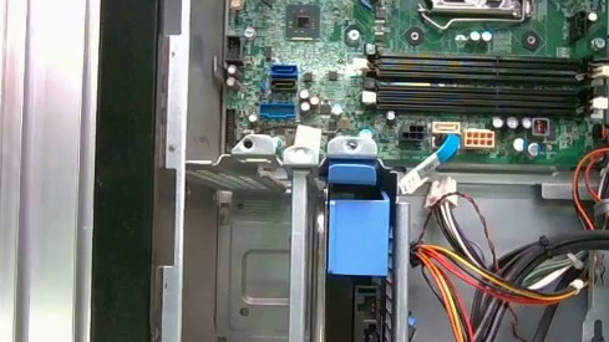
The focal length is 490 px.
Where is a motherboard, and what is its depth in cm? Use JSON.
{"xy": [406, 29], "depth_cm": 31.7}
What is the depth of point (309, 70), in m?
0.32
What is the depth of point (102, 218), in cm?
15.5
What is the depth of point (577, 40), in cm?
31.6
